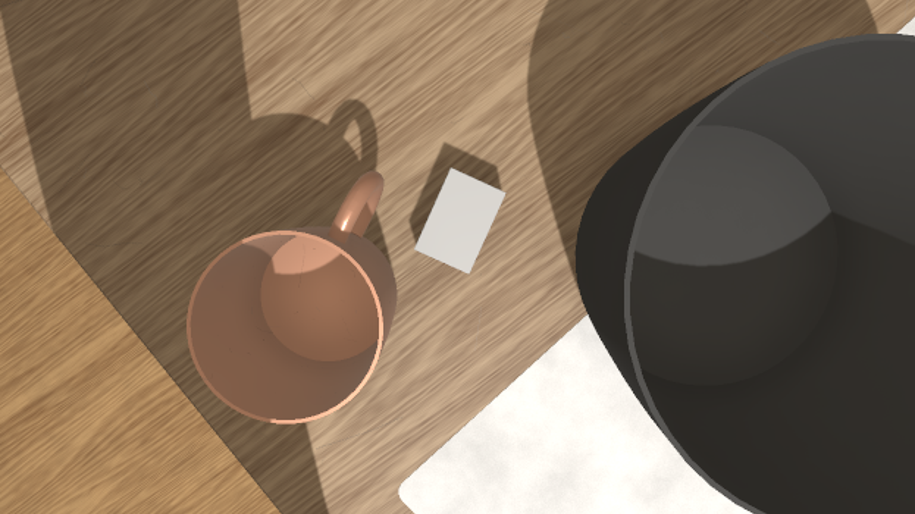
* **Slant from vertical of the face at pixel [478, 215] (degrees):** 90
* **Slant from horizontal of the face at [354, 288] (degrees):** 0
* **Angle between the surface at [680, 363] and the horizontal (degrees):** 0
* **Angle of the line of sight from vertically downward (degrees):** 5
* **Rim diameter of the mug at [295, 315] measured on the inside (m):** 0.087
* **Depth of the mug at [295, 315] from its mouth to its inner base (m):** 0.109
